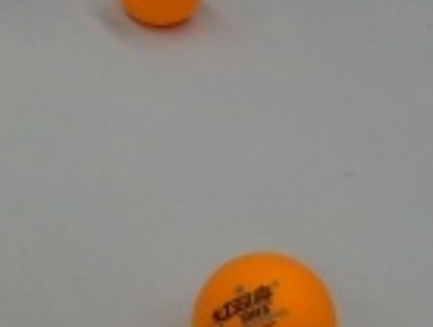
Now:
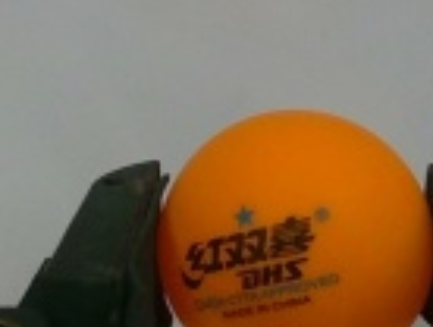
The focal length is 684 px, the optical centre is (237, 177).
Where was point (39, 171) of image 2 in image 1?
[34, 173]
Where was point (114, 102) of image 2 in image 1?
[86, 129]
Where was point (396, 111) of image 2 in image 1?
[291, 131]
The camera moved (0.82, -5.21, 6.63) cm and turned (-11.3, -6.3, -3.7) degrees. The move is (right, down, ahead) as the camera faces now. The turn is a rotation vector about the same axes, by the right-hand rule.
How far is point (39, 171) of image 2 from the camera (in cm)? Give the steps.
Same point in image 1: (34, 173)
Lens distortion: small
Corrected for the turn = (34, 173) rotated by (11.3, 6.3, 3.7) degrees = (115, 27)
Disparity in y = 27 − 171 = -144 px
Pixels from centre = 27 − 177 = -150 px
Depth = (focal length × move down − pixels from centre × move ahead) ÷ disparity = (684 × (-5.21) − (-150) × 6.63) ÷ (-144) = (-3563.64 − (-994.5)) ÷ (-144) = -2569.14 ÷ (-144) = 17.8 cm
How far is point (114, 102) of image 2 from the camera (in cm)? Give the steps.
Same point in image 1: (86, 129)
Lens distortion: small
Corrected for the turn = (86, 129) rotated by (11.3, 6.3, 3.7) degrees = (167, -16)
Disparity in y = -16 − 102 = -118 px
Pixels from centre = -16 − 177 = -193 px
Depth = (focal length × move down − pixels from centre × move ahead) ÷ disparity = (684 × (-5.21) − (-193) × 6.63) ÷ (-118) = (-3563.64 − (-1279.59)) ÷ (-118) = -2284.05 ÷ (-118) = 19.4 cm
